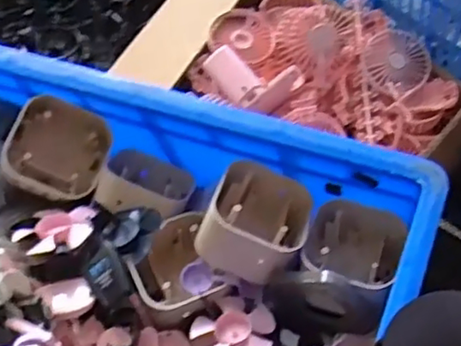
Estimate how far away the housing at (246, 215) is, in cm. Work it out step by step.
Edge pixels: (278, 173), (235, 276)
Actual span: about 10.1 cm
Apparent span = sqrt((278 - 235)^2 + (276 - 173)^2) = 112 px
Focal length: about 640 px
Distance = focal length * actual span / apparent span = 640 * 10.1 / 112 = 57.7 cm
